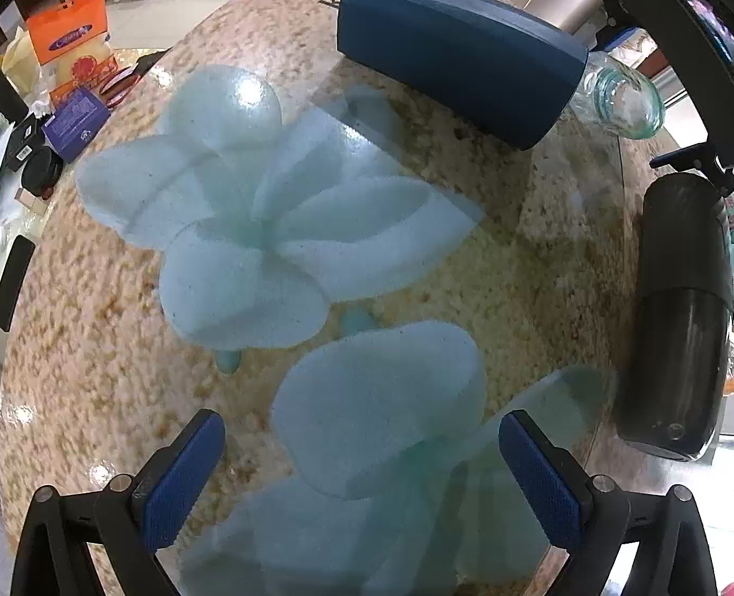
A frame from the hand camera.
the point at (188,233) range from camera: 0.12 meters
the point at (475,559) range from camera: 0.12 meters
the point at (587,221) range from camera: 0.16 meters
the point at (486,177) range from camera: 0.15 meters
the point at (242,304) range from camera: 0.12 meters
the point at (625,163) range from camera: 0.19 meters
